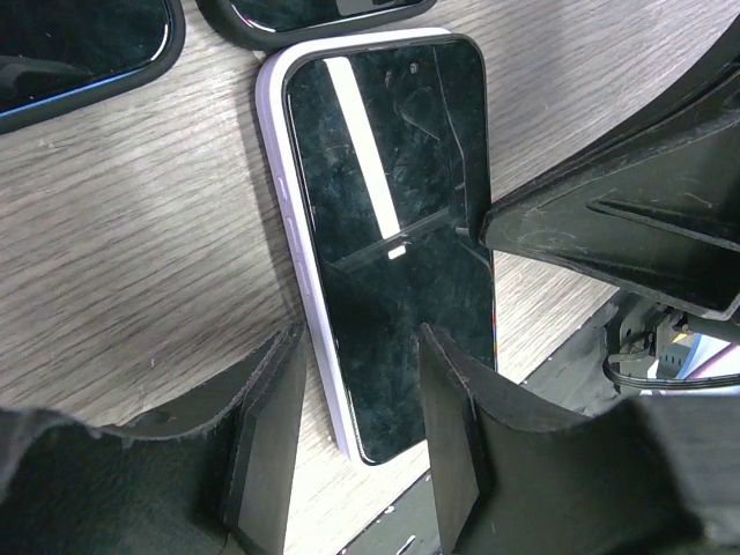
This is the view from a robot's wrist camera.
Query: Which way must you shift to be aligned with the bare black phone at pixel x=256, y=23: left or right?
Result: Left.
Query: What depth does the camera see the bare black phone at pixel x=256, y=23 at?
Result: Around 4.3 in.
Query: How far must the fingertips go to be at the glossy phone at pixel x=374, y=124?
Result: Around 2.6 in.
